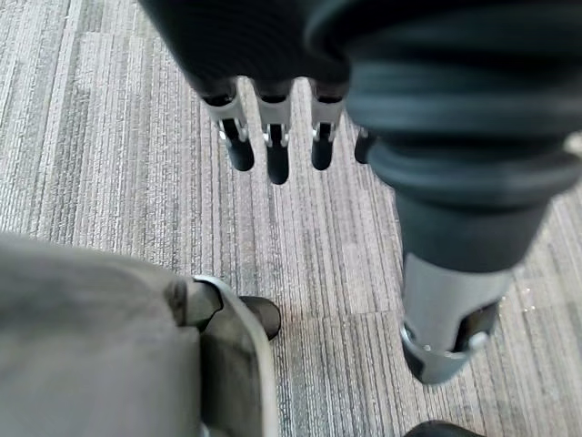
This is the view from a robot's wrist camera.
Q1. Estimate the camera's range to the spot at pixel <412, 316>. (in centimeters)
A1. 6.8 cm.

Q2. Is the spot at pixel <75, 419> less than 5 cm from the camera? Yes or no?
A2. No.

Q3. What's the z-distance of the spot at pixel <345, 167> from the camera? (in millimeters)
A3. 488 mm.

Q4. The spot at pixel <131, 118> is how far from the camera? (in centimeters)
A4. 41.2 cm.

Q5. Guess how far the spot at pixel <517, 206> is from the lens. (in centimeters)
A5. 4.8 cm.

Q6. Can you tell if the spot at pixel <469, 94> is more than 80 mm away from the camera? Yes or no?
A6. No.

